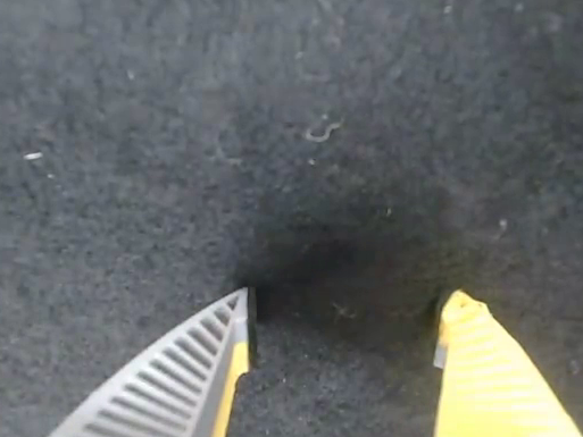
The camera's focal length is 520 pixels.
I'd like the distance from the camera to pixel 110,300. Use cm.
~11.3 centimeters

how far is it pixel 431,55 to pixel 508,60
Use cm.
~1.2 centimeters

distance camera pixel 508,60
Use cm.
~8.4 centimeters

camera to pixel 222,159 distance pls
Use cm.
~9.3 centimeters

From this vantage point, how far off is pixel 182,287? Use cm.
~11.0 centimeters

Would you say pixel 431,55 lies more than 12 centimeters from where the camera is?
no

